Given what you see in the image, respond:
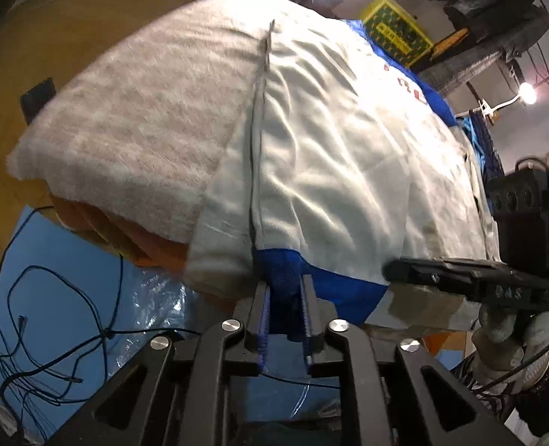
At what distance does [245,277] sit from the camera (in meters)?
0.140

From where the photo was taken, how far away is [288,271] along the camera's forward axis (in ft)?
0.424

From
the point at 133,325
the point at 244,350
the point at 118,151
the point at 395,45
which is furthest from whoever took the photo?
the point at 395,45

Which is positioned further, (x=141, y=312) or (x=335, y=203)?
(x=141, y=312)

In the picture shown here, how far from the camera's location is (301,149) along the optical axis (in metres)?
0.178

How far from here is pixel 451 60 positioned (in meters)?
0.642

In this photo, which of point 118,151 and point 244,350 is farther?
point 118,151

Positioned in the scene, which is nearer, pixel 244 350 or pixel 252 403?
pixel 244 350

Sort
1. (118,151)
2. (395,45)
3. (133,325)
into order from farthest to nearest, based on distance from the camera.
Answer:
(395,45) → (133,325) → (118,151)

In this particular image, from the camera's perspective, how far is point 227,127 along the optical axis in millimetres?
168

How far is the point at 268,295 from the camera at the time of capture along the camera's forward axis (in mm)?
115

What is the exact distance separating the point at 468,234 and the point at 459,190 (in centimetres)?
10.1

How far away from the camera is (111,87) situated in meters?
0.139

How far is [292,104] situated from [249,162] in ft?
0.253

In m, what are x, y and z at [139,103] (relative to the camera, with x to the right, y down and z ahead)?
(-0.108, -0.094, 0.144)

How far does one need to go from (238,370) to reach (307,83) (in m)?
0.232

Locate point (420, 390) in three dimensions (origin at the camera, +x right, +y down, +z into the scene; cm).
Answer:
(4.5, 5.3, 4.8)

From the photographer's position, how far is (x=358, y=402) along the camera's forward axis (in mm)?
47

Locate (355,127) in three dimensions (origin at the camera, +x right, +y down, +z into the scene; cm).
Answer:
(8.2, -9.7, 21.3)

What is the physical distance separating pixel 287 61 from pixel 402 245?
0.715ft

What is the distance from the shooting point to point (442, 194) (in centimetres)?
29.0

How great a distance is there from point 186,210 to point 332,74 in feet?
0.771

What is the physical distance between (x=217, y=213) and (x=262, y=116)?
0.273 ft
